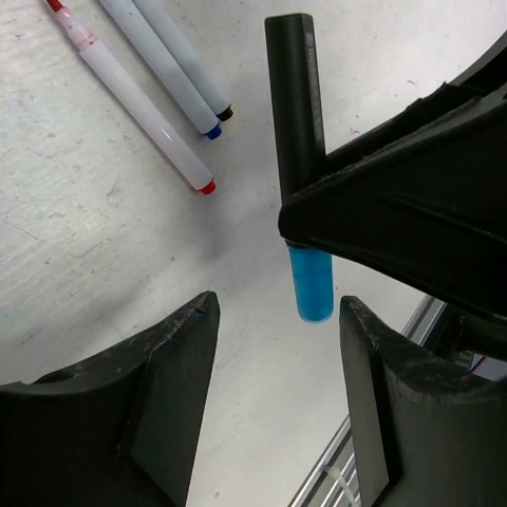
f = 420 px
### how much to nudge the hand left or right for the thin white pen at pixel 96,55
Reply in plain English.
Taken left-right from the claw, the thin white pen at pixel 96,55 is located 6.3 centimeters left.

### What is the depth gap between the gripper fingertips and the thin white pen at pixel 96,55, along the approach direction only? Reply in plain English.
The axial distance from the jaws to the thin white pen at pixel 96,55 is 6.3 centimeters.

